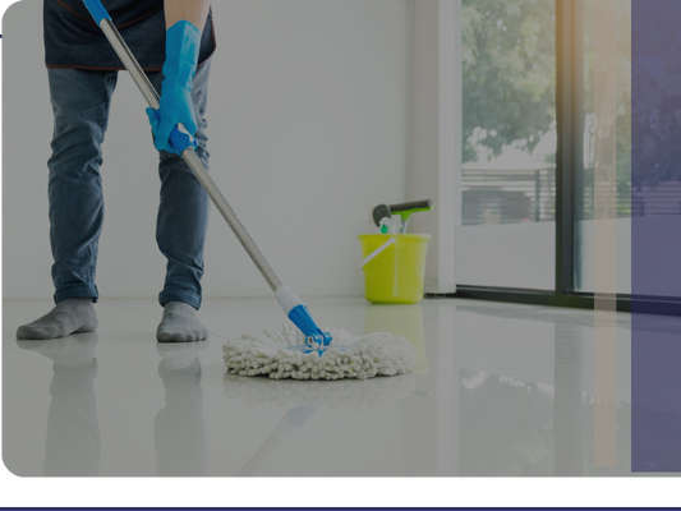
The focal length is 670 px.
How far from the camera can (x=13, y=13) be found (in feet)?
8.86

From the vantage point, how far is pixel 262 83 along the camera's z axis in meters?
3.13

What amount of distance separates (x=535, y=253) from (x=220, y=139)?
1468mm

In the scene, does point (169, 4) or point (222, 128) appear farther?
point (222, 128)

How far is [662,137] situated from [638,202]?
0.22 metres

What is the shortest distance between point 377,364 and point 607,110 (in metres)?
1.83

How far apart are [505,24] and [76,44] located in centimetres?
205

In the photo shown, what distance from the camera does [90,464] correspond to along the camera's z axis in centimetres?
55

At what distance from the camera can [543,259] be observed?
2.69 meters

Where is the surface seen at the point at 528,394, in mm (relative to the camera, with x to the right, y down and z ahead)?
(235, 173, 836)

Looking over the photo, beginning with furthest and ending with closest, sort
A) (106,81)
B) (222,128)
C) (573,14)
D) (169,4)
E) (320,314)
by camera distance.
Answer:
(222,128)
(573,14)
(320,314)
(106,81)
(169,4)

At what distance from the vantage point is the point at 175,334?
4.31ft

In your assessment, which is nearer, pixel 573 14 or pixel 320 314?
pixel 320 314

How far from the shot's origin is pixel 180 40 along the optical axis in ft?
3.92

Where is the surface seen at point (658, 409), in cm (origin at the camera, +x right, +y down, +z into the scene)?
(36, 18, 76)

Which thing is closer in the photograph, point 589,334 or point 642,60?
point 589,334

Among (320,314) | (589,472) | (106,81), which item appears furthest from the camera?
(320,314)

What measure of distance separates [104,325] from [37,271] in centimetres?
120

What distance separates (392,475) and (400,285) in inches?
86.3

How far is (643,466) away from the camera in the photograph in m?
0.55

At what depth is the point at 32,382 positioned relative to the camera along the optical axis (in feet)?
2.94

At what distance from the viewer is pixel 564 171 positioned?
8.16ft

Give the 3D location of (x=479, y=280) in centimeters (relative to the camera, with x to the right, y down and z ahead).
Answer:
(64, 11, 306)
